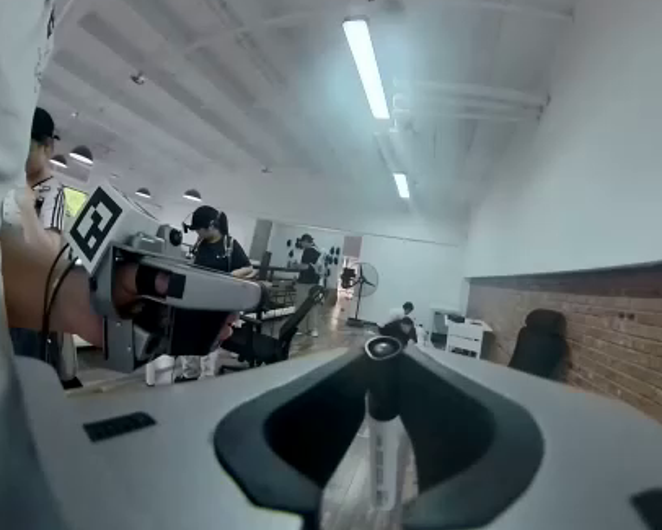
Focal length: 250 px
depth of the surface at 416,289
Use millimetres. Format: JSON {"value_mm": 5058}
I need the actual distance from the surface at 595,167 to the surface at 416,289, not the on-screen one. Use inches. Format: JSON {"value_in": 176}
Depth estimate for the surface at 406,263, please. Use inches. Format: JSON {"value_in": 200}
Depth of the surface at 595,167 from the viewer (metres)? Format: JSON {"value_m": 0.74}
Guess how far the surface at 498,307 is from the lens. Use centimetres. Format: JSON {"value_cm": 267}
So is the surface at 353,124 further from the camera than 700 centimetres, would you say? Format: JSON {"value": false}
